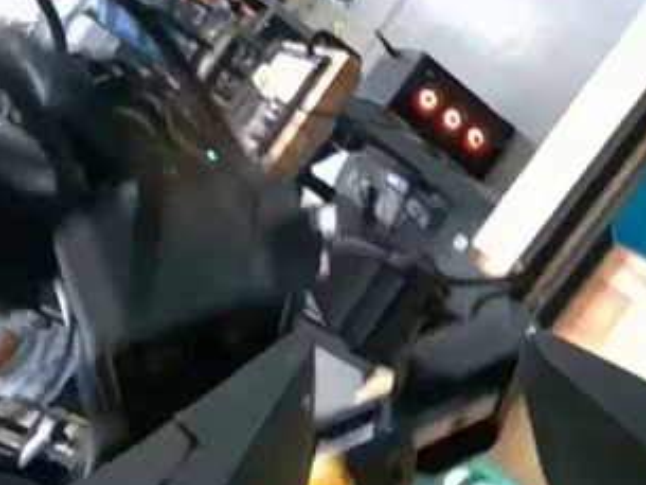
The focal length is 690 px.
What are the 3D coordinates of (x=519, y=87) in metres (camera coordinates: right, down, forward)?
(0.809, -0.633, 2.771)

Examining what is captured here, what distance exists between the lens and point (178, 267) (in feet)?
0.558

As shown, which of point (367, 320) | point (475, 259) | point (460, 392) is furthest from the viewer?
point (475, 259)

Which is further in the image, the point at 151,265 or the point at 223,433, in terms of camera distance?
the point at 151,265

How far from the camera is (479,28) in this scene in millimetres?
3422

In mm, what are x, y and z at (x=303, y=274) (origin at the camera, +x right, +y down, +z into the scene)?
(-5, 8, 176)

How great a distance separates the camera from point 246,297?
170 mm

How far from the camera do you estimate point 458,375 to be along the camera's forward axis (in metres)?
0.196

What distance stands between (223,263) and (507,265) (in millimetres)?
525

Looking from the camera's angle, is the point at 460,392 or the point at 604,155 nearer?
the point at 460,392

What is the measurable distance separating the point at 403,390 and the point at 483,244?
1.747 ft

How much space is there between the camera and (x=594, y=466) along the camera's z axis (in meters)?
0.080

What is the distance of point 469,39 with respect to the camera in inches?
137.18

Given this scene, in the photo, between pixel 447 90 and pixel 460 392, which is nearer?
pixel 460 392

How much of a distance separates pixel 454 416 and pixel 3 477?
2.978 metres

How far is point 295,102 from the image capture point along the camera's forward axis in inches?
75.05

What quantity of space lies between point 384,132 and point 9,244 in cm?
202.2

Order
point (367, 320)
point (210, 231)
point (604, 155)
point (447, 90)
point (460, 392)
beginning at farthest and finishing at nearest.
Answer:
point (447, 90)
point (604, 155)
point (367, 320)
point (460, 392)
point (210, 231)

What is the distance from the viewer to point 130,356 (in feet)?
0.570

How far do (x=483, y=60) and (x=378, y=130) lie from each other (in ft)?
4.202

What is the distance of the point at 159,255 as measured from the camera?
17.1 cm

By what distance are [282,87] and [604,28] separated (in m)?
1.267

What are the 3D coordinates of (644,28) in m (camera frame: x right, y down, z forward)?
(0.325, -0.216, 0.673)
